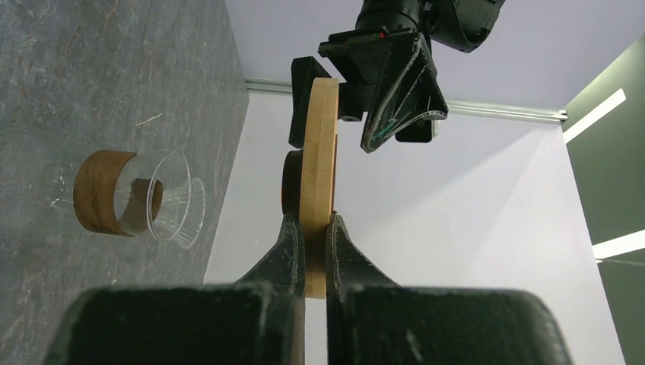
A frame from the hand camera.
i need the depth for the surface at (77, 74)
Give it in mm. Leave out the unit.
320
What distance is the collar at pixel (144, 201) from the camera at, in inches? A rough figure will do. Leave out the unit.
10
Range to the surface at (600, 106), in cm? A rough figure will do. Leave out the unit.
152
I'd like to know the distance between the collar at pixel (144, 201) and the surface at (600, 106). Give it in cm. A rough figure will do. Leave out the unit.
196
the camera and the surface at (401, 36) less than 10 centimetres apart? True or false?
False.
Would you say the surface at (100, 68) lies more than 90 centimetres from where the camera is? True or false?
False.
